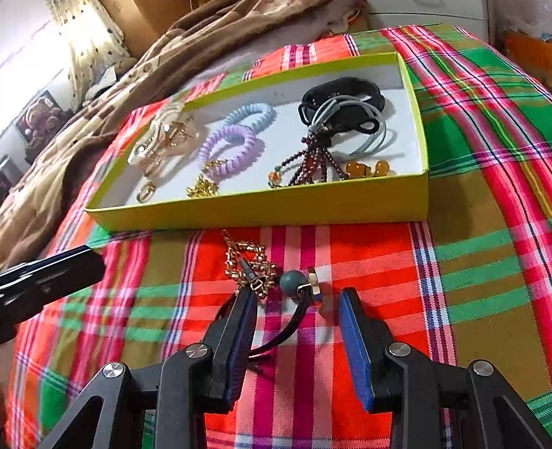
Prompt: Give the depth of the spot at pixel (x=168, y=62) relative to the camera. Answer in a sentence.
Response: Along the camera's viewing axis, the spot at pixel (x=168, y=62) is 56.9 cm out.

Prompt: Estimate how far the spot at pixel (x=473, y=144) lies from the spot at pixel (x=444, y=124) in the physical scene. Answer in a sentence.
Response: The distance from the spot at pixel (x=444, y=124) to the spot at pixel (x=473, y=144) is 2.9 cm.

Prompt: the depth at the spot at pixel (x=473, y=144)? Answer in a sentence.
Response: The camera sees the spot at pixel (x=473, y=144) at a depth of 14.3 cm.

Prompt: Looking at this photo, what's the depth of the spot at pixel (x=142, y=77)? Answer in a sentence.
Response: The spot at pixel (x=142, y=77) sits 93.3 cm from the camera.

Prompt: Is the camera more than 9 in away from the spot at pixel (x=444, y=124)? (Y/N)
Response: N

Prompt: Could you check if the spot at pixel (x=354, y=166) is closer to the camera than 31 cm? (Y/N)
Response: Y

